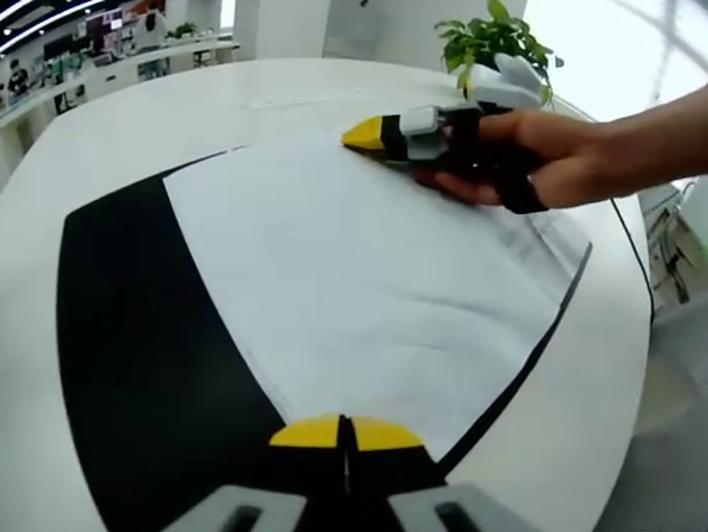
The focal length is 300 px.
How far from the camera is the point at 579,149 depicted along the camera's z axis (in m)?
0.147

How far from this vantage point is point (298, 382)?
0.127 metres

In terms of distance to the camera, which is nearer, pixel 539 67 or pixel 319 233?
pixel 319 233

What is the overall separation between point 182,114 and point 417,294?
1.438 feet

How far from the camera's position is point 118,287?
0.466ft

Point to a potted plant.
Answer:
(493, 37)

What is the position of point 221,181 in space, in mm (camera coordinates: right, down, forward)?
(-113, -74, 229)

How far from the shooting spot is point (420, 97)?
607 millimetres

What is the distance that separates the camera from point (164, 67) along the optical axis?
9.554 ft

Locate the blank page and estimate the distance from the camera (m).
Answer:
[353, 268], 0.180 m

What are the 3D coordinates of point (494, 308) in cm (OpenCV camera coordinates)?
(9.0, 2.6, 17.2)

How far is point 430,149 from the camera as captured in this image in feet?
0.740

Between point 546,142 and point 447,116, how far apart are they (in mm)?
81

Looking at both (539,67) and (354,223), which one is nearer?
(354,223)

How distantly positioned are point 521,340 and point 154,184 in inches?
12.54

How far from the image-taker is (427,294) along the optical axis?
17.2 cm

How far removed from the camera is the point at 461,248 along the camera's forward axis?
8.13 inches

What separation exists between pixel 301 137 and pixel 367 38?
3221mm

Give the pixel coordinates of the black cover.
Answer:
(144, 367)

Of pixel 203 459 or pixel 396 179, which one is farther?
pixel 396 179
